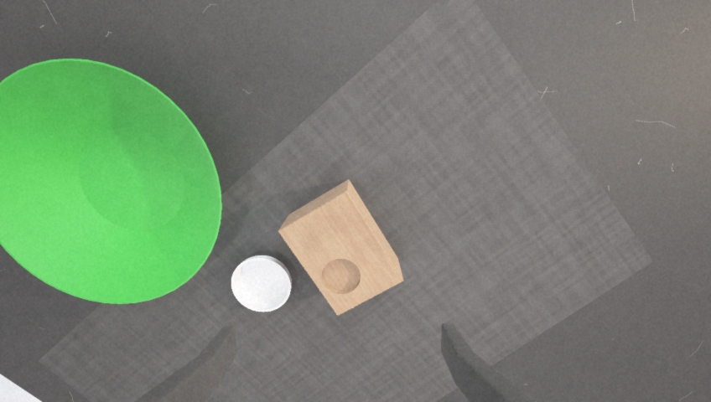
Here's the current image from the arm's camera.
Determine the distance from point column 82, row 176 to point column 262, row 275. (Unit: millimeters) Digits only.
165
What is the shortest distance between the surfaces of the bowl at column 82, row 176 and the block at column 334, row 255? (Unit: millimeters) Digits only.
41
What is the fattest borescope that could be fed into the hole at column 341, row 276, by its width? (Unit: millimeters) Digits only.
30
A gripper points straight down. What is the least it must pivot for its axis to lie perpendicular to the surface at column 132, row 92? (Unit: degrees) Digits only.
42
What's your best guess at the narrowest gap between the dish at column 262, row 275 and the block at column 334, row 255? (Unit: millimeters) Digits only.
25
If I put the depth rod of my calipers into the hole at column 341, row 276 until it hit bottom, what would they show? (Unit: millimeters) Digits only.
5
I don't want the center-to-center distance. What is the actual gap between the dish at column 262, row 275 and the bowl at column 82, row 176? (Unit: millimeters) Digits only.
36
